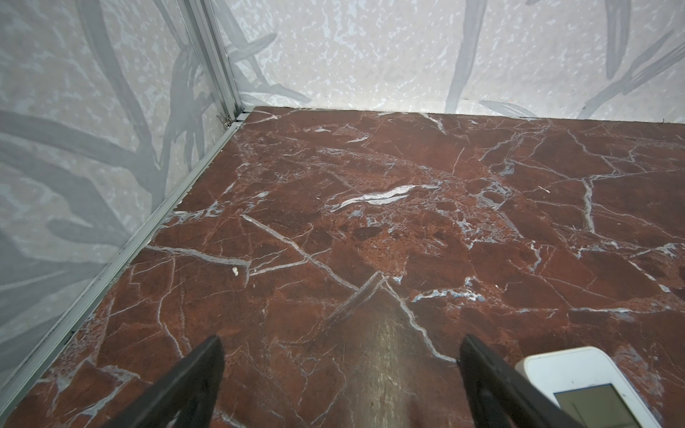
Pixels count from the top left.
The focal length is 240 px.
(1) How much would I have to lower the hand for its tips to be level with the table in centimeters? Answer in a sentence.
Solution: The tool tip's height over the table is 7.8 centimeters.
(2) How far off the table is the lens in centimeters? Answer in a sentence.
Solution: The camera is 18.1 centimeters above the table.
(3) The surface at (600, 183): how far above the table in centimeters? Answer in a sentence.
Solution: The surface at (600, 183) is 0.0 centimeters above the table.
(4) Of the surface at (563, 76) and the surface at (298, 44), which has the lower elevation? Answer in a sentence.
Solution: Of the surface at (563, 76) and the surface at (298, 44), the surface at (563, 76) is lower.
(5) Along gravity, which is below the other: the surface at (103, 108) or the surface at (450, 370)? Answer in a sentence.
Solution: The one that's lower is the surface at (450, 370).
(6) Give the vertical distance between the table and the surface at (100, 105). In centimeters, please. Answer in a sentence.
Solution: The surface at (100, 105) is 7.5 centimeters above the table.
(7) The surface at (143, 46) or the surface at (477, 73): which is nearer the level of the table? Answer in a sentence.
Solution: The one that's lower is the surface at (477, 73).
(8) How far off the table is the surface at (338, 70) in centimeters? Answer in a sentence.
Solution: Measured up from the table, the surface at (338, 70) is at 4.2 centimeters.
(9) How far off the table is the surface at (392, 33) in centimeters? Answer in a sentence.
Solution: Measured up from the table, the surface at (392, 33) is at 8.9 centimeters.
